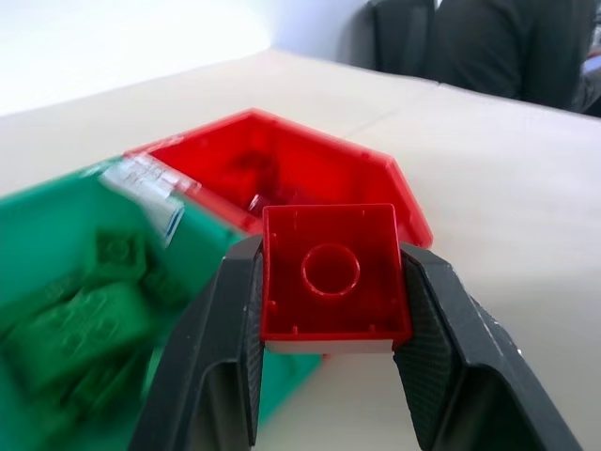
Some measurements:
Q: Is pixel (365, 159) further back in the scene than pixel (80, 311)?
(1) Yes
(2) No
A: (1) Yes
Q: Is pixel (423, 339) set back farther from the camera than pixel (379, 162)?
(1) No
(2) Yes
A: (1) No
Q: In three-dimensional space, how far apart are pixel (423, 339) and pixel (365, 159)?
(1) 37 centimetres
(2) 20 centimetres
A: (2) 20 centimetres
Q: which is nearer, pixel (270, 120) or pixel (323, 342)
(1) pixel (270, 120)
(2) pixel (323, 342)
A: (2) pixel (323, 342)
Q: distance from camera to pixel (371, 292)?
(1) 5 centimetres
(2) 8 centimetres
A: (2) 8 centimetres
Q: Estimate the distance that separates pixel (323, 342) and pixel (80, 311).
(1) 31 centimetres
(2) 8 centimetres
(3) 4 centimetres
(4) 16 centimetres
A: (4) 16 centimetres
